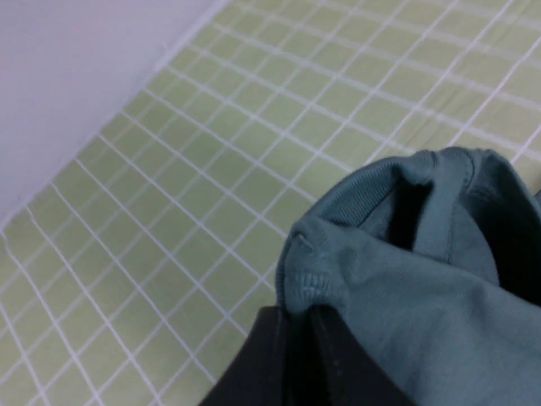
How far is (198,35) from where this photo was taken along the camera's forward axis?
2.360 ft

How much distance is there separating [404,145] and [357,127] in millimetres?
57

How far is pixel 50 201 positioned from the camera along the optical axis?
667 mm

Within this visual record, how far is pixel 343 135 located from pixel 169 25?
30.8cm

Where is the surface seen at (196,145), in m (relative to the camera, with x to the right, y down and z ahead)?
(-0.086, -0.067, 0.598)

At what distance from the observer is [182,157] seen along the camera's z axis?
597 millimetres

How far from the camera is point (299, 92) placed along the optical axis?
0.566m

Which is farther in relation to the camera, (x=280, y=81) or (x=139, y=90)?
(x=139, y=90)

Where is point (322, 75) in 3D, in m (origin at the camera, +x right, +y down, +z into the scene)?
(0.057, -0.140, 0.564)

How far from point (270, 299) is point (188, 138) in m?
0.263

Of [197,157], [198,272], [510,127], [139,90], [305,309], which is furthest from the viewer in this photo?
[139,90]

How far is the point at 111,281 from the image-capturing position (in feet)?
1.754

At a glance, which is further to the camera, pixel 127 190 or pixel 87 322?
pixel 127 190

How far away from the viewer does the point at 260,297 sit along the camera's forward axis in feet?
1.419

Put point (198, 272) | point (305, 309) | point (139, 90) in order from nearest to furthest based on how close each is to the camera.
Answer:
point (305, 309) < point (198, 272) < point (139, 90)

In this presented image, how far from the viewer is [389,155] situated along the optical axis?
45.8 centimetres

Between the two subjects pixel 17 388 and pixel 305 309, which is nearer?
pixel 305 309

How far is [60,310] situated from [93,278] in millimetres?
47

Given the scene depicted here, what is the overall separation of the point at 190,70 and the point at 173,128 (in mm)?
99

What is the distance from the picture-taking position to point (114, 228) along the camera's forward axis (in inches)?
22.86

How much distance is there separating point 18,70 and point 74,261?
21.8cm

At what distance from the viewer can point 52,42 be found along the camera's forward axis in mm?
581

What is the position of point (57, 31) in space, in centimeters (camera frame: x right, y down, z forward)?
(-23.7, -19.0, 58.1)
